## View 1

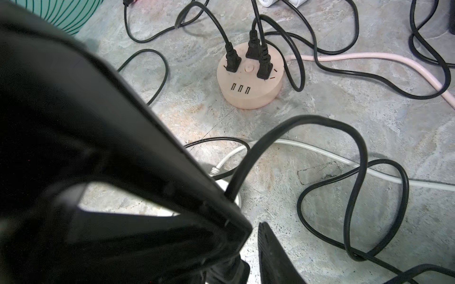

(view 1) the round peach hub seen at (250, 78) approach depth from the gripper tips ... 20.3 cm.
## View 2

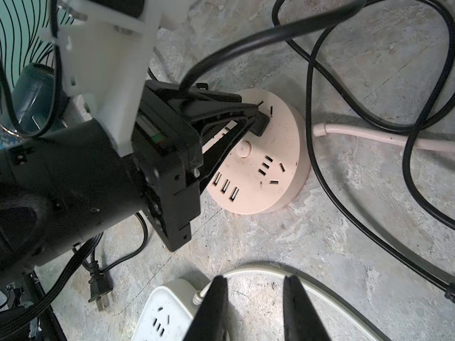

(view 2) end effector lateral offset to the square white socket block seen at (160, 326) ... Left: 8.8 cm.
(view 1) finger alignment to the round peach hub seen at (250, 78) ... Right: 2.8 cm, up: 5.7 cm.
